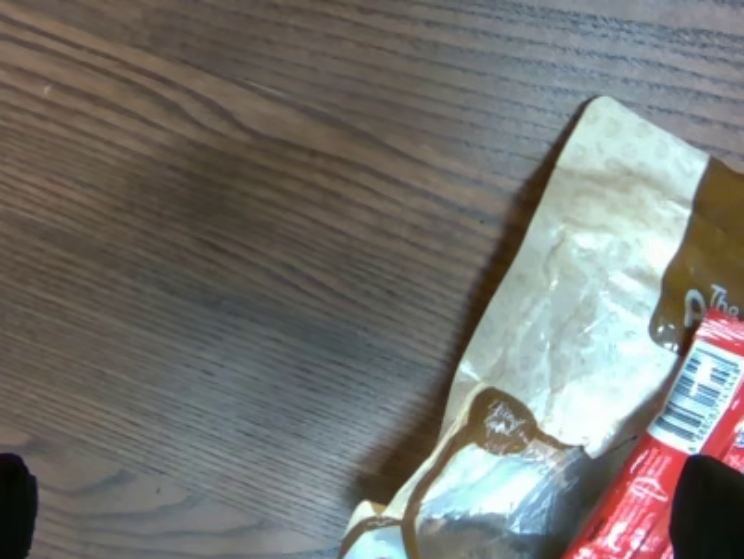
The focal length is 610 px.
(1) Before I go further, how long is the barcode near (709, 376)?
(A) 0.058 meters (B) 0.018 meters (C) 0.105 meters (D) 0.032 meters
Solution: D
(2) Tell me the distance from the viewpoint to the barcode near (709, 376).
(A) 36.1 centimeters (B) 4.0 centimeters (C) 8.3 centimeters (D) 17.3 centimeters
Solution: D
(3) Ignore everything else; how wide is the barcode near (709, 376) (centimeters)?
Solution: 1.5 centimeters
